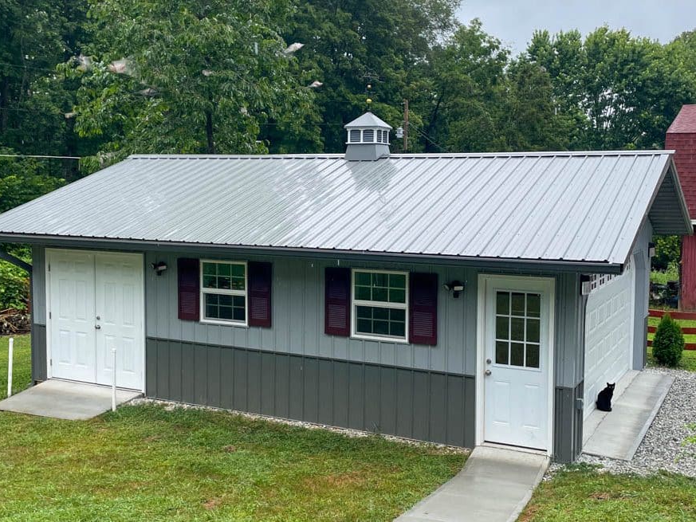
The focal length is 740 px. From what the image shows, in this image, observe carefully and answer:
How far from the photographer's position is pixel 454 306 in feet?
29.0

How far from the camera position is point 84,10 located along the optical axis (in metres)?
32.5

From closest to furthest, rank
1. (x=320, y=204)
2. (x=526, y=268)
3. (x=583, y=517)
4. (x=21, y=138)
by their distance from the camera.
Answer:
(x=583, y=517) → (x=526, y=268) → (x=320, y=204) → (x=21, y=138)

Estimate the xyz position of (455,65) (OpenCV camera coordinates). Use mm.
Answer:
(5573, -10115, 38556)

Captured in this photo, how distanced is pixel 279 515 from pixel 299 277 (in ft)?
12.0

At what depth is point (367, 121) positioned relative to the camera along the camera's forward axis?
11.8 meters

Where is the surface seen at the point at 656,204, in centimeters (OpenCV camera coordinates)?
(486, -89, 1173)

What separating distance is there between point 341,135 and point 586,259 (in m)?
31.6

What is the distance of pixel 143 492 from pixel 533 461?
419 centimetres

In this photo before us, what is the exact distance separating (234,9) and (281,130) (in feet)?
35.9

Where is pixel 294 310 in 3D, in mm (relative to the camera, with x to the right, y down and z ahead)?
(-708, 655, 9868)

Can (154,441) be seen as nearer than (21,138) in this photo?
Yes

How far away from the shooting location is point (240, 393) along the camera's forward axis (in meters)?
10.3

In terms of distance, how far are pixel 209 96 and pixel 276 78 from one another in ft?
8.18

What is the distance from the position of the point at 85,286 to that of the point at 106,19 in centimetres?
1449

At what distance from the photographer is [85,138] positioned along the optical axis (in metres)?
33.4

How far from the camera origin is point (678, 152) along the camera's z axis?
67.2 feet

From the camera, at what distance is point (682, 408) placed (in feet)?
35.6

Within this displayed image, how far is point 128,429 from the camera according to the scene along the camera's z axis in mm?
9550

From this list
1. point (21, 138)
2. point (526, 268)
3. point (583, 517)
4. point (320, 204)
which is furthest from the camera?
point (21, 138)

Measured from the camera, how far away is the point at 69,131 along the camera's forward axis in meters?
33.2

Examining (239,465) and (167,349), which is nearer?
(239,465)
